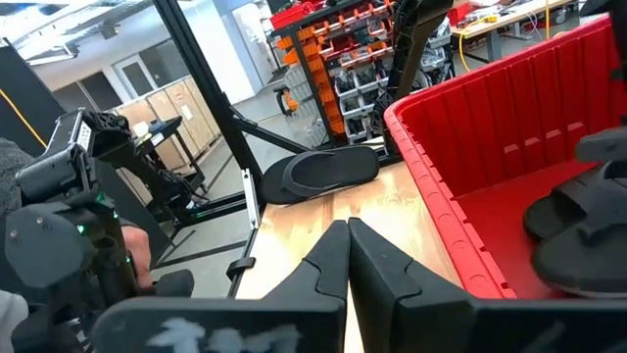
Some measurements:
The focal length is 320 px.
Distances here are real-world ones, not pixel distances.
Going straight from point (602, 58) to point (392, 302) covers fifty-eight centimetres.
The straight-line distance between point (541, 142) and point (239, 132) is sixty centimetres.
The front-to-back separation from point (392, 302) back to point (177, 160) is three hundred fifty-six centimetres.
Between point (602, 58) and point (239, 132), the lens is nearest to point (602, 58).
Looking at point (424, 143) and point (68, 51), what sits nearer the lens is point (424, 143).
